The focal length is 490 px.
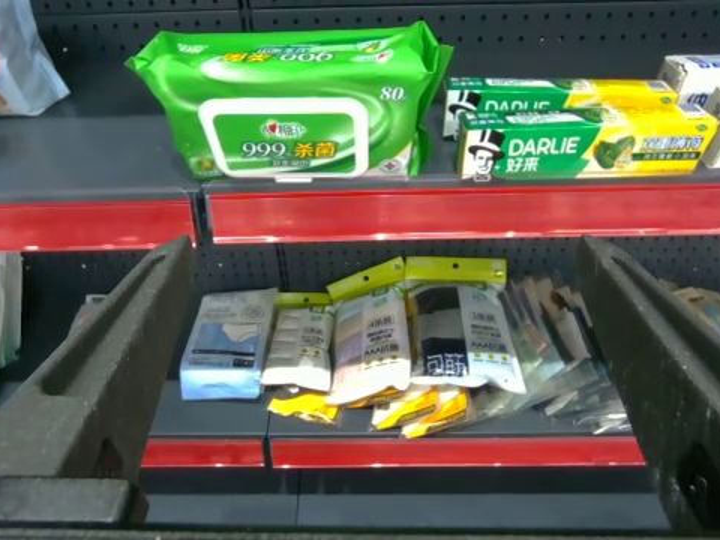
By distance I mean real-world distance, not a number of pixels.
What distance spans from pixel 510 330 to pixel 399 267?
193 millimetres

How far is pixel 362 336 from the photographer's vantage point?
0.740 m

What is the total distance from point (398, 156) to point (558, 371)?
516 mm

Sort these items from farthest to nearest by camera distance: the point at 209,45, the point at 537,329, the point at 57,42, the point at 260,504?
the point at 260,504
the point at 537,329
the point at 57,42
the point at 209,45

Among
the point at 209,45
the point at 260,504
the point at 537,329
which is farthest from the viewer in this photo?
the point at 260,504

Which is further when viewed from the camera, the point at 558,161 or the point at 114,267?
the point at 114,267

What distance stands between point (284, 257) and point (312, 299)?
87 millimetres

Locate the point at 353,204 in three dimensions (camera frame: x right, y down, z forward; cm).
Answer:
(-0.6, -5.0, 38.2)

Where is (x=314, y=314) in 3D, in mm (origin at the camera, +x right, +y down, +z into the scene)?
(-76, 73, 807)

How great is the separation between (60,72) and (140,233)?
0.331 m

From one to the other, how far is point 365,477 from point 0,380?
0.681 meters

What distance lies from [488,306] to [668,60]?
0.395 m

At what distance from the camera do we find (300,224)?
0.385 meters

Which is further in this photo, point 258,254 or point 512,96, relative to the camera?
point 258,254

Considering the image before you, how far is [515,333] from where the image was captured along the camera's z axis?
0.754 m

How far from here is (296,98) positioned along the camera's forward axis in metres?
0.317

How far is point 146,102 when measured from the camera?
20.17 inches

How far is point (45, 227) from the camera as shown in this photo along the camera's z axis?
0.390 metres

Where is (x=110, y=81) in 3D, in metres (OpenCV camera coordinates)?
(-0.287, -0.216, 0.553)

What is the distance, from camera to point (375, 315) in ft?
2.467

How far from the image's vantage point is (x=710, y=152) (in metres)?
0.416

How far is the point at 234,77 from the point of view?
1.016ft

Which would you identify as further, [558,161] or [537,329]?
[537,329]
